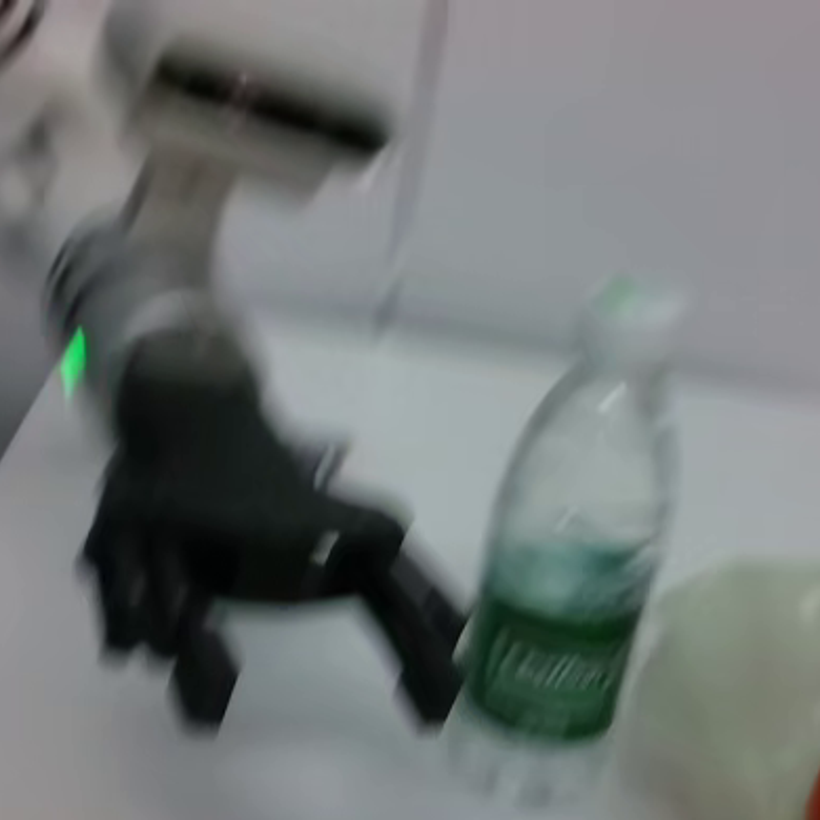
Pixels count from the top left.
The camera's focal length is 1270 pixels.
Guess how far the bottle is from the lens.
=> 41.5 cm
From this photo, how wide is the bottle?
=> 5.8 cm
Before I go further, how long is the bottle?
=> 18.4 cm
